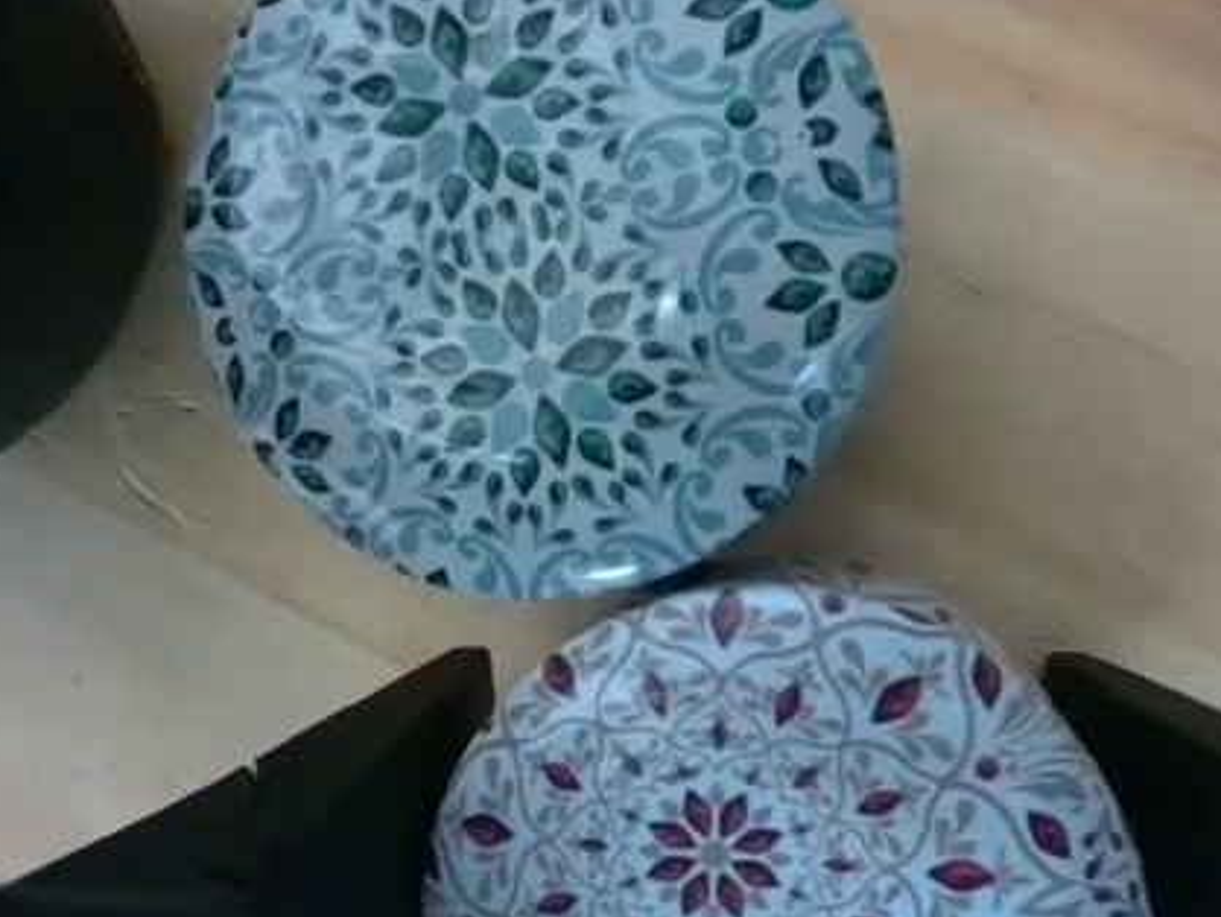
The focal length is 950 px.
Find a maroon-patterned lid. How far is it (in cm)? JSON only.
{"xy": [784, 825], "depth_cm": 7.5}
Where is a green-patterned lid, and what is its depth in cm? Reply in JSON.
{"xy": [547, 270], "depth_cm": 7.6}
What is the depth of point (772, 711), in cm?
7.4
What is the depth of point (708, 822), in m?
0.075
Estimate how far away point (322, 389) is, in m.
0.079
